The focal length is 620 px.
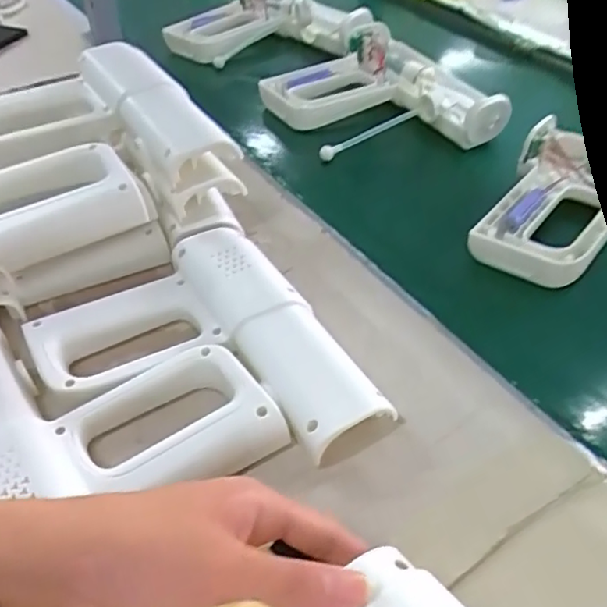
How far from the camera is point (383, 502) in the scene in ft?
1.159

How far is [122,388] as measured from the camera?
0.399 m

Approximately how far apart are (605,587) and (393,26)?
2.956ft

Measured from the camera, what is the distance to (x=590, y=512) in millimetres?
343

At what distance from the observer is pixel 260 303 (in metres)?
0.423

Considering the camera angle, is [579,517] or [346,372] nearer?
[579,517]

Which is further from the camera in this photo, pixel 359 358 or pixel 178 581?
pixel 359 358

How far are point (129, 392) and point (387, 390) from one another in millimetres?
167

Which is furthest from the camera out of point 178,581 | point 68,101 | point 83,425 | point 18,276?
point 68,101

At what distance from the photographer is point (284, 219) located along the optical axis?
0.520 metres

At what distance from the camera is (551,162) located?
582 mm

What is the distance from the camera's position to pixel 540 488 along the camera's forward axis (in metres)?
0.354

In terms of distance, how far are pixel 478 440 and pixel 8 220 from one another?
13.48 inches

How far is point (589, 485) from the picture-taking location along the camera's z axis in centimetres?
35.5

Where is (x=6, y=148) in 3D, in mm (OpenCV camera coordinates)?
(-234, -122, 489)

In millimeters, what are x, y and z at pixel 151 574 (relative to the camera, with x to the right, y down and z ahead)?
(-58, 104, 238)

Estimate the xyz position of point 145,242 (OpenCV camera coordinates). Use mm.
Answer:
(-125, -49, 491)

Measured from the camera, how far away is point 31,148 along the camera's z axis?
502 millimetres

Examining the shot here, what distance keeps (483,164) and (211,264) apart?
13.11 inches

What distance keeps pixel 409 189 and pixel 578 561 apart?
0.406 meters

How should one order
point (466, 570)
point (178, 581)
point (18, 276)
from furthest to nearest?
point (18, 276) > point (466, 570) > point (178, 581)

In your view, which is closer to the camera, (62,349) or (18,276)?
(62,349)

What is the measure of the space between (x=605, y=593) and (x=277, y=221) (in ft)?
1.140
